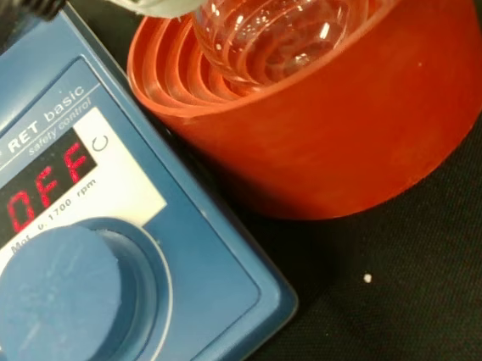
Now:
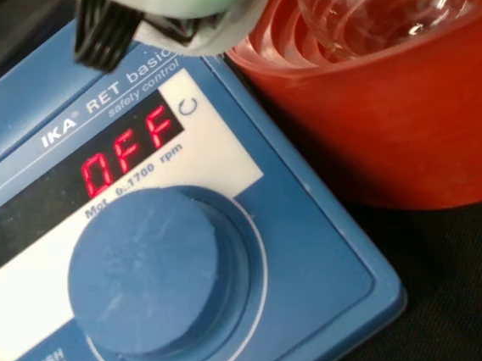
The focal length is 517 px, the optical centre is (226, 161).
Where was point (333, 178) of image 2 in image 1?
[241, 196]
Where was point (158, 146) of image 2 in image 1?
[75, 181]
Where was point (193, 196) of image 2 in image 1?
[107, 226]
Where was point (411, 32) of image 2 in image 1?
[299, 62]
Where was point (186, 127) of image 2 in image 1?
[98, 162]
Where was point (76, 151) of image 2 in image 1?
[1, 189]
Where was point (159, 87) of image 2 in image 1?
[73, 125]
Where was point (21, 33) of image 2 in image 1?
out of view
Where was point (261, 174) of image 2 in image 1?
[165, 204]
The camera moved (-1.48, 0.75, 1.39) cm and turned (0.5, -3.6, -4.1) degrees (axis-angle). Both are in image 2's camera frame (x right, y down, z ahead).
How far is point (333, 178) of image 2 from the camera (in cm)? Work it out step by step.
In image 1: (241, 196)
Lens distortion: small
With the camera's turn undone = (241, 196) rotated by (-0.5, 3.6, 4.1) degrees = (271, 203)
Disparity in x = 271 − 333 = -62 px
Pixels from centre = 271 − 226 = 45 px
Depth = (focal length × move right − pixels from centre × move ahead) / disparity = (517 × (-1.48) − 45 × 1.39) / (-62) = (-765.16 − 62.55) / (-62) = -827.71 / (-62) = 13.4 cm
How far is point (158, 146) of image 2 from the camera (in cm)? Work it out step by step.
In image 1: (75, 181)
Lens distortion: small
With the camera's turn undone = (75, 181) rotated by (-0.5, 3.6, 4.1) degrees = (108, 176)
Disparity in x = 108 − 158 = -50 px
Pixels from centre = 108 − 226 = -118 px
Depth = (focal length × move right − pixels from centre × move ahead) / disparity = (517 × (-1.48) − (-118) × 1.39) / (-50) = (-765.16 − (-164.02)) / (-50) = -601.14 / (-50) = 12.0 cm
